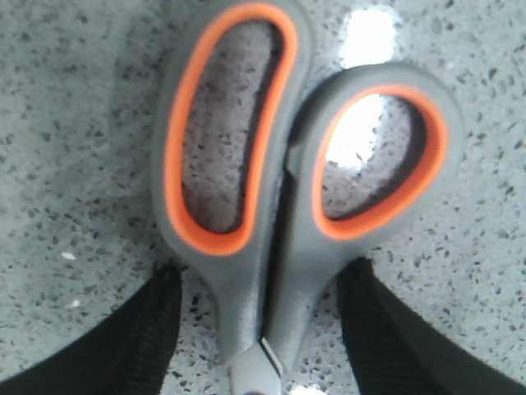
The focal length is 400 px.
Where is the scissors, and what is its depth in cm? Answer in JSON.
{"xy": [315, 246], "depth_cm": 11.1}
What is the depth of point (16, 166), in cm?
11.6
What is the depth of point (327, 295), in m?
0.13
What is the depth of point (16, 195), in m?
0.12
